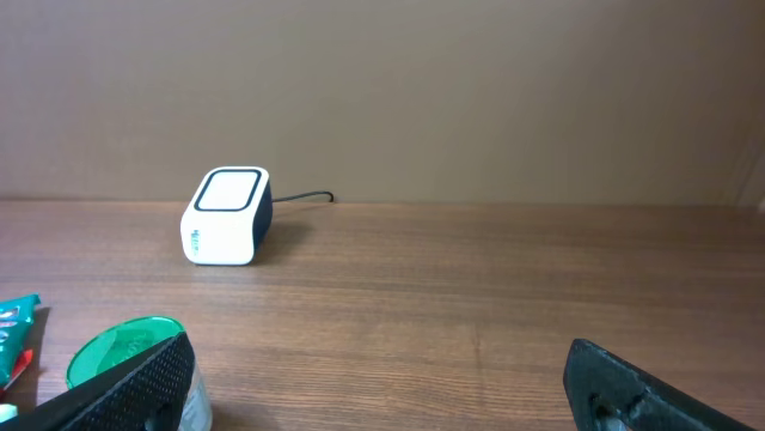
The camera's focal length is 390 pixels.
(1) Report fingertip-to-small white scanner at (230,211) range. (Unit: mm) A rough figure will do.
Solution: 419
(2) Moving forward 60 mm along where it's aimed, does the hand stay short of the green-lidded jar at (136,334)? True or false?
Solution: true
(3) In which direction and by how much should the end effector translate sideways to align with the green-lidded jar at (136,334)? (Unit: mm) A rough figure will do.
Solution: 158 to the left
